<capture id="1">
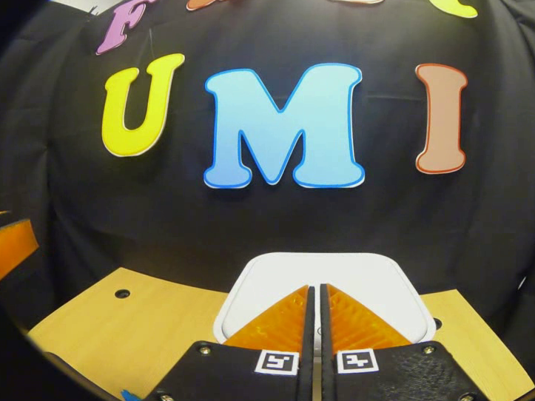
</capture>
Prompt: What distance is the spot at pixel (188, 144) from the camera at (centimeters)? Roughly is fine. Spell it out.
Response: fifty-one centimetres

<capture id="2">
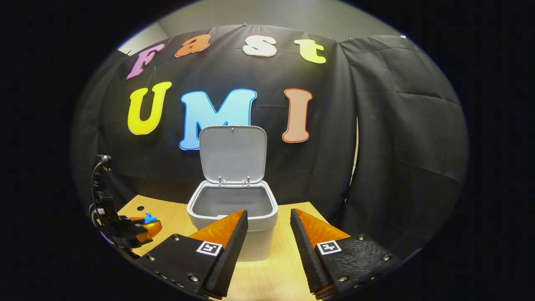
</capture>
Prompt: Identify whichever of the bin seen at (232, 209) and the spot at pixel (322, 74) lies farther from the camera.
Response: the spot at pixel (322, 74)

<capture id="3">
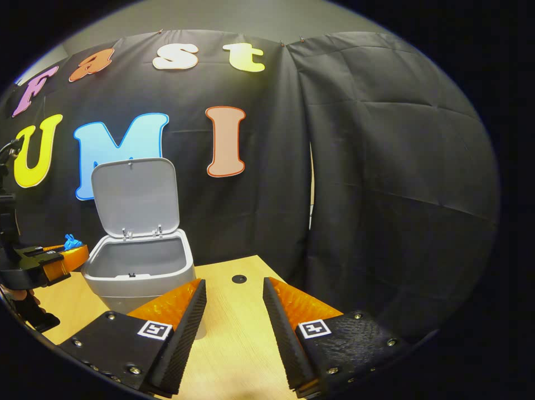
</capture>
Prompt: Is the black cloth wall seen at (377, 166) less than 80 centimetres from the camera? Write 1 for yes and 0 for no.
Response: 1

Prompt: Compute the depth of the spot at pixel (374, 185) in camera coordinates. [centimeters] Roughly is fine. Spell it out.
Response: fifty-two centimetres

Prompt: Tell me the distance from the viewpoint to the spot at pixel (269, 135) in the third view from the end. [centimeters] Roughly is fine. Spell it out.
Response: forty-five centimetres

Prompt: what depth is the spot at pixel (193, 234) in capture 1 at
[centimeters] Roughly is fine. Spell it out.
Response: fifty-eight centimetres

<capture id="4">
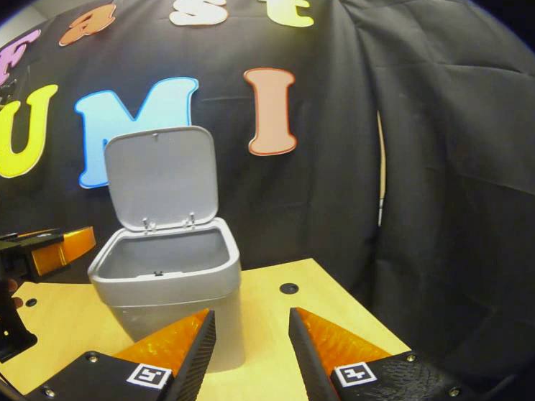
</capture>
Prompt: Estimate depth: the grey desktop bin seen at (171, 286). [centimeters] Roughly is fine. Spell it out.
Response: twenty-two centimetres

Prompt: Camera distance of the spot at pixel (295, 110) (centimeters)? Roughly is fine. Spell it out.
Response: sixty-three centimetres

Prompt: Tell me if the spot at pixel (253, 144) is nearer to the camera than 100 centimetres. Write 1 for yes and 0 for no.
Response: 1

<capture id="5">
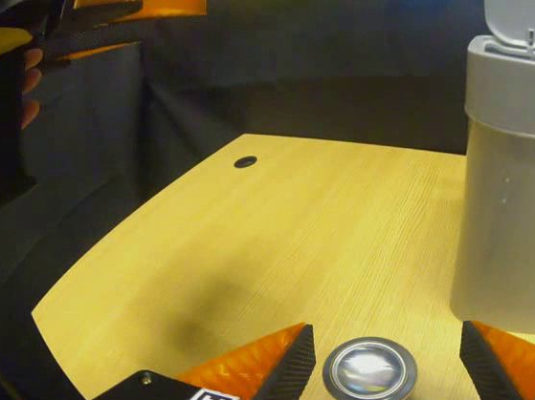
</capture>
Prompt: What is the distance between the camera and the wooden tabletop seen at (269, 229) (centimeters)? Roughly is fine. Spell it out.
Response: forty-eight centimetres

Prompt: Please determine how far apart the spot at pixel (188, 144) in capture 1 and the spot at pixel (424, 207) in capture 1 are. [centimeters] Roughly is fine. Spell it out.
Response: fifty-six centimetres

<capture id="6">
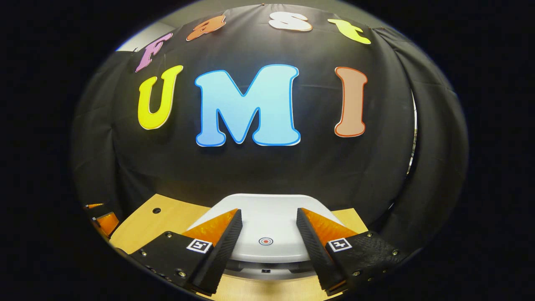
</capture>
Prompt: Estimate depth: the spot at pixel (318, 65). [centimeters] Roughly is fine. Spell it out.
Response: thirty-two centimetres

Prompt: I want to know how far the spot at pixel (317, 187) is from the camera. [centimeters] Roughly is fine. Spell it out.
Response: forty-eight centimetres

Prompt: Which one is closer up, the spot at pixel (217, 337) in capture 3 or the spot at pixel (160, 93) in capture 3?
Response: the spot at pixel (217, 337) in capture 3

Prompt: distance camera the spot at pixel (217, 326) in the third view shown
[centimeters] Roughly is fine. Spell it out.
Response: thirty-six centimetres

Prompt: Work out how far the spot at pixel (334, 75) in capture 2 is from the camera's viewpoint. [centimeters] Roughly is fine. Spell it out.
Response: fifty-seven centimetres

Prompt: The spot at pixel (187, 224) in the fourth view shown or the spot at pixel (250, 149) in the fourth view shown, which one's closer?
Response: the spot at pixel (187, 224) in the fourth view shown

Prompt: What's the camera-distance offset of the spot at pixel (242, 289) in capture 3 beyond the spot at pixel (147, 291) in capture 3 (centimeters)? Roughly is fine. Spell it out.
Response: thirty-six centimetres

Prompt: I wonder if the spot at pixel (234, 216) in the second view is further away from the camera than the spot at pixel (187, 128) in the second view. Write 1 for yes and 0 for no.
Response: 0

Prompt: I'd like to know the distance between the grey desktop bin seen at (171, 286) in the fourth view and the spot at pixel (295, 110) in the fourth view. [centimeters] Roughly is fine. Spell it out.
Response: sixty-one centimetres

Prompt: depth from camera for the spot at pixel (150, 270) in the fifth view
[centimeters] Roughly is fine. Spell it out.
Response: forty-nine centimetres

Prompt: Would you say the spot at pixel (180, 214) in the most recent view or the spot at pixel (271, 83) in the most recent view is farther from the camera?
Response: the spot at pixel (180, 214) in the most recent view

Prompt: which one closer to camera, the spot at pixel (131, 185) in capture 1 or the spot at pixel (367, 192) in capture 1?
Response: the spot at pixel (367, 192) in capture 1

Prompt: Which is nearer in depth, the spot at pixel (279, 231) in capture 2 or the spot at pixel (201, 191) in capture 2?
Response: the spot at pixel (201, 191) in capture 2

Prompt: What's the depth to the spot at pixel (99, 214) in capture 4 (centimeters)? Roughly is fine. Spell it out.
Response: fifty centimetres

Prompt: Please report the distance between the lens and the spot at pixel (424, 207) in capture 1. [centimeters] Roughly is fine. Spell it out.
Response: forty-five centimetres

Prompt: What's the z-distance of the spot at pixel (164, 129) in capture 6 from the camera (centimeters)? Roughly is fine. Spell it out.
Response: forty-one centimetres

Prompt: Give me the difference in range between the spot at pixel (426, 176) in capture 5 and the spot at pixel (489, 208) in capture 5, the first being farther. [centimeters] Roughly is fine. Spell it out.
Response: thirty-two centimetres

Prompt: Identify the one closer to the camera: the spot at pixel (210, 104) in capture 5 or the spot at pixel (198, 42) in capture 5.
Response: the spot at pixel (198, 42) in capture 5

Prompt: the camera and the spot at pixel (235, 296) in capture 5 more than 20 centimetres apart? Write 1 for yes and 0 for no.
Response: 1

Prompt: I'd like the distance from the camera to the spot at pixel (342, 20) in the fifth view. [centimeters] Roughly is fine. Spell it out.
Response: forty-seven centimetres

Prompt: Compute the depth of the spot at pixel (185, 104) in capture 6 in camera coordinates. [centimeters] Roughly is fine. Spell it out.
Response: thirty-seven centimetres

